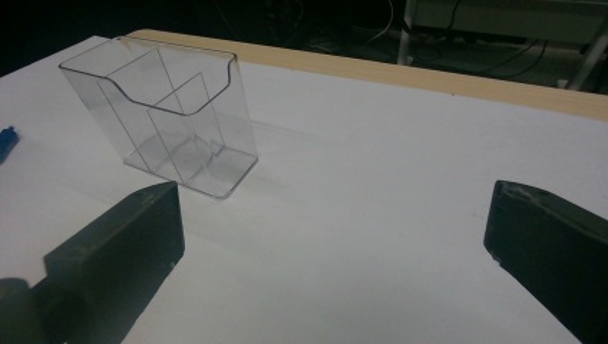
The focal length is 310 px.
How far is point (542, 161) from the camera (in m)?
0.269
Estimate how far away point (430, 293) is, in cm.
19.6
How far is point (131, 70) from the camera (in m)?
0.256
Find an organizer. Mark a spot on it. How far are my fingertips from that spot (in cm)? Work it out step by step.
Where the fingertips would meet: at (328, 189), depth ≈ 11.2 cm
Organizer: at (182, 96), depth ≈ 24.0 cm
Ahead = object depth − fingertip depth = 24.0 − 11.2 = 12.8 cm
Right of the fingertips ≈ -10.2 cm
Down from the fingertips ≈ -6.4 cm
Distance = √(ahead² + right² + down²) = √(12.8² + (-10.2)² + (-6.4)²) = 17.6 cm
